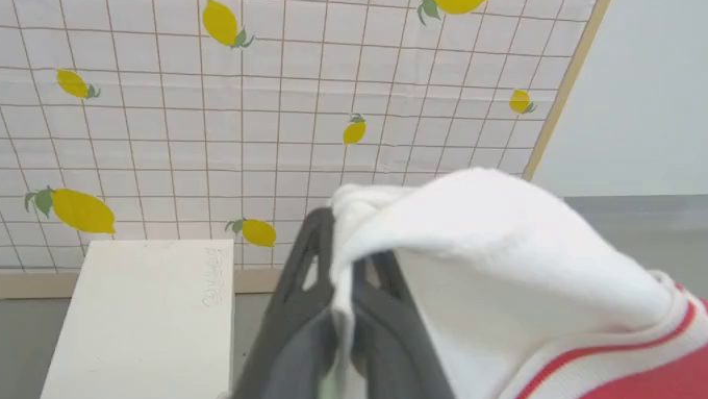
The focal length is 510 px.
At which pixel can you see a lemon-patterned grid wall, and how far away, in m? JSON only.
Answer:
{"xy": [75, 91], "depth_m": 0.608}

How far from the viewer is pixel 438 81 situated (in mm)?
700

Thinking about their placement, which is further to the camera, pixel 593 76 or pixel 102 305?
pixel 593 76

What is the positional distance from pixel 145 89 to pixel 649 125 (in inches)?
38.50

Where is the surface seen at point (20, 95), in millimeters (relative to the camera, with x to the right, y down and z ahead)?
(-414, -130, 598)

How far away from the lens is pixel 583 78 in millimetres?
951

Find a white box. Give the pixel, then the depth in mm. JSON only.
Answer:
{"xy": [138, 342], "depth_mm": 660}

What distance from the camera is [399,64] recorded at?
67.1cm

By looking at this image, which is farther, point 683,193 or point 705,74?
point 683,193

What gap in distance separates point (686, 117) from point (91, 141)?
44.28 inches

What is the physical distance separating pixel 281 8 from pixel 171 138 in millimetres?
234

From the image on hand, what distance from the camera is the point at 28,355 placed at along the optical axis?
765 millimetres

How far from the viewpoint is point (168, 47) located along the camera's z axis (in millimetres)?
595

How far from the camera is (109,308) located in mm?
693

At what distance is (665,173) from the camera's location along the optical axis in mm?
1182

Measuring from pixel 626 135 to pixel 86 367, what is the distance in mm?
1067

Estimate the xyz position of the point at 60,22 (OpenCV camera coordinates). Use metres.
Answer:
(-0.334, -0.203, 0.551)

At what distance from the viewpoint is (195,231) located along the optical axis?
803 mm
